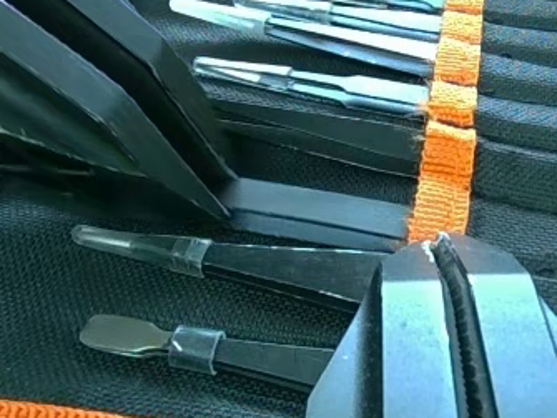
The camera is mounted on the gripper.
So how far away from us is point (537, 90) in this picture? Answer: 139mm
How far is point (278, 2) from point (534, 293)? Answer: 111mm
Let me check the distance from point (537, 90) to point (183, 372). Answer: 95mm
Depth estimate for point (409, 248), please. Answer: 97mm
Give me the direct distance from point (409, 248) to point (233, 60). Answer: 74mm
